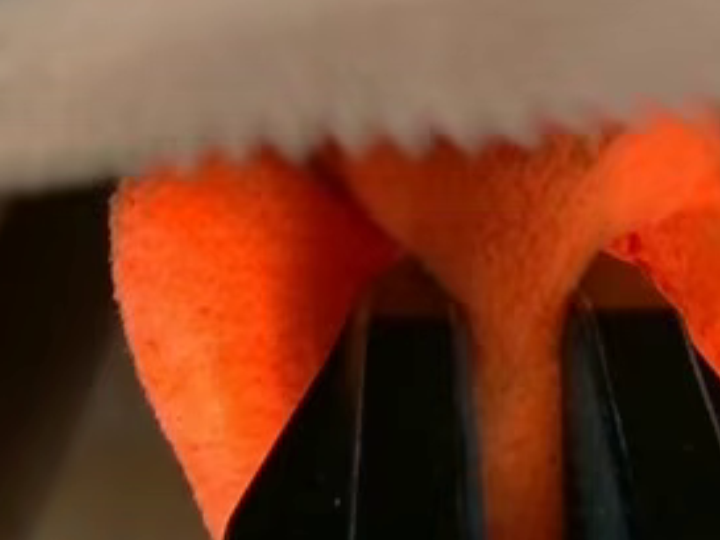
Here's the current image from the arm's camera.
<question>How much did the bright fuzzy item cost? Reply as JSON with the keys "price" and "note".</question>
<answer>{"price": null, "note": "The price can't be told from the photo."}</answer>
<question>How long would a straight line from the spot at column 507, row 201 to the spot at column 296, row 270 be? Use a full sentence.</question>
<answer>The estimated distance from the spot at column 296, row 270 to the spot at column 507, row 201 is 1.0 inches.</answer>
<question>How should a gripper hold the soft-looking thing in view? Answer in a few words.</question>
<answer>Gently, without squeezing too hard.</answer>
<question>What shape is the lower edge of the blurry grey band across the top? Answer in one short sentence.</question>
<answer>It is jagged, with a row of small tooth-like points.</answer>
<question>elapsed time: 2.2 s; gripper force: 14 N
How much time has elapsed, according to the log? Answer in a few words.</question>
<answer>2.2 s</answer>
